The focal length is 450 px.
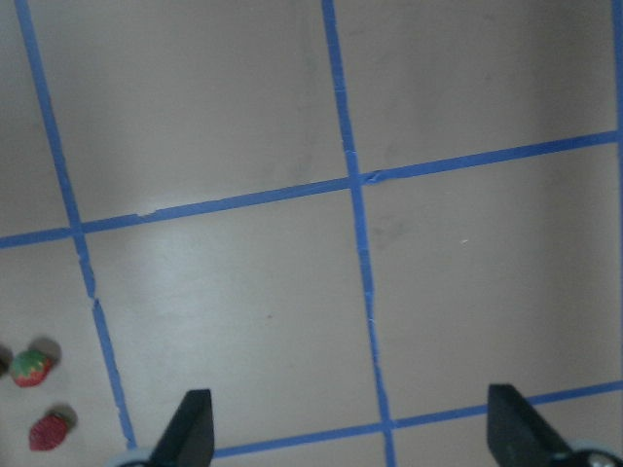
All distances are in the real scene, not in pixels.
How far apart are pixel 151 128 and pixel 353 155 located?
17.2cm

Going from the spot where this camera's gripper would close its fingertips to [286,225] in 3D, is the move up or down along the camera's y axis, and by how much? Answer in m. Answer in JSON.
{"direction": "up", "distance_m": 0.066}

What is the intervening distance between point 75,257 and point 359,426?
305 millimetres

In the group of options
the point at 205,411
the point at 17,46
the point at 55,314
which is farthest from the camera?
the point at 55,314

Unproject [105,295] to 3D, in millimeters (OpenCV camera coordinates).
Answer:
(-185, 54, 403)

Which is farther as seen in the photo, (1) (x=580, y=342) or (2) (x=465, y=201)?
(1) (x=580, y=342)

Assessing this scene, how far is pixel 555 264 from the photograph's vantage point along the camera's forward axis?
1.349ft

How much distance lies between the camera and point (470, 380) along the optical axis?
16.95 inches

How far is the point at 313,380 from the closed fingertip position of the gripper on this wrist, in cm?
27.7

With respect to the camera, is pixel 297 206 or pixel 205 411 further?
pixel 297 206

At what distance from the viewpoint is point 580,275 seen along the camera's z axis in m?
0.41

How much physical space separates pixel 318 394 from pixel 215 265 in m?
0.16

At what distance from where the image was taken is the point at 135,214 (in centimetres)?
39.1

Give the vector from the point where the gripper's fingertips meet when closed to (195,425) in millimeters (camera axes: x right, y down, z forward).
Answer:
(-45, -5, -35)

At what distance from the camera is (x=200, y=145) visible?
0.38 m

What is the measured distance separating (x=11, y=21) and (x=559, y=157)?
1.538 ft

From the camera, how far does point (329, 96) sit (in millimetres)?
378

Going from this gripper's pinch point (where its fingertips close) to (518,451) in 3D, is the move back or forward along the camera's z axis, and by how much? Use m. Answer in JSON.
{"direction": "back", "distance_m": 0.037}

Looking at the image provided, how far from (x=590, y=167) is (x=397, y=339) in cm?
22.8

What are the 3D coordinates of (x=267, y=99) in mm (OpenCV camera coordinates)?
(-38, -113, 377)

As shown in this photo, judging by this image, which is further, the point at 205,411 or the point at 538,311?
the point at 538,311

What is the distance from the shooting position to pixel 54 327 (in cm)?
40.8

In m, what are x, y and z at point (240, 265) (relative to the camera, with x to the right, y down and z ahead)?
(-0.064, 0.027, 0.402)

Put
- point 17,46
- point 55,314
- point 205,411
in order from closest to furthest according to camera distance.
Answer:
point 205,411 < point 17,46 < point 55,314

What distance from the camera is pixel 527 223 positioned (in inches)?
15.87

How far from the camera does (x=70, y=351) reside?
41.2 cm

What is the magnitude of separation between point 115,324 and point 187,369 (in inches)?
3.02
